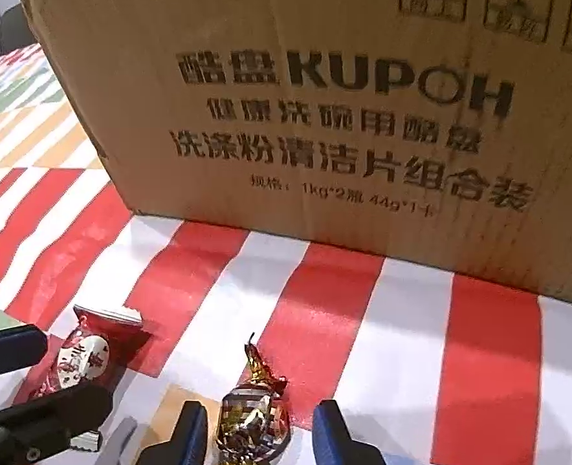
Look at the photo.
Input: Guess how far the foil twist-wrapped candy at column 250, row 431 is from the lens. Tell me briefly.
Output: 10.8 cm.
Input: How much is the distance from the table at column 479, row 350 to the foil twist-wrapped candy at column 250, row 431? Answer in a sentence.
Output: I get 9.1 cm.
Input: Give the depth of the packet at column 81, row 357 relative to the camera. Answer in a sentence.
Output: It's 13.2 cm away.
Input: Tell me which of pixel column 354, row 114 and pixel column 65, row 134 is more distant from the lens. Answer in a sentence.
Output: The farther one is pixel column 65, row 134.
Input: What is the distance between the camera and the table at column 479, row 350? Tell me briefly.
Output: Around 13.5 cm.
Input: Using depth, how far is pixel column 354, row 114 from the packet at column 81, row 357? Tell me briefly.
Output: Roughly 12.9 cm.
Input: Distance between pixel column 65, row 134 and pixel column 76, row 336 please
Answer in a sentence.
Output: The distance is about 23.4 cm.
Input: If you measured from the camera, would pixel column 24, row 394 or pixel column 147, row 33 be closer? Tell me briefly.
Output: Looks like pixel column 147, row 33.
